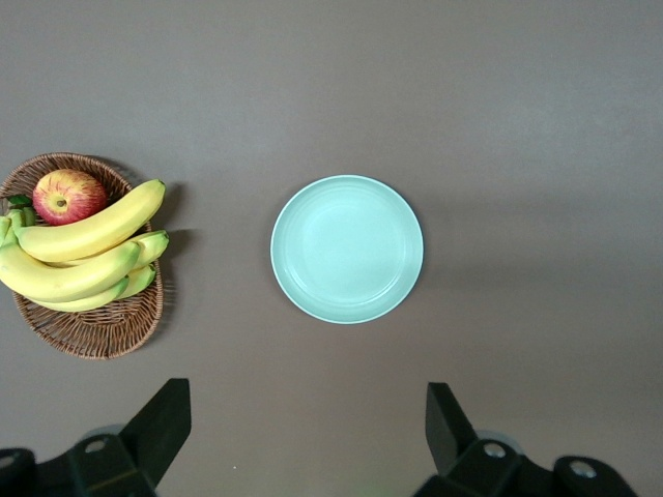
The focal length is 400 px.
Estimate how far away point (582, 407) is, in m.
0.595
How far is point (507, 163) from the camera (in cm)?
52.1
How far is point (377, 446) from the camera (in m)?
0.616
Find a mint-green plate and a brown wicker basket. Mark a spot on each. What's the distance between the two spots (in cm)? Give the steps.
Mint-green plate: at (346, 237), depth ~ 54.2 cm
Brown wicker basket: at (107, 331), depth ~ 56.9 cm
Gap in the image plane ~ 36.6 cm
Depth gap = 56.9 - 54.2 = 2.7 cm
Distance = sqrt(gap in the image plane**2 + depth gap**2) = sqrt(36.6**2 + 2.7**2) = 36.7 cm
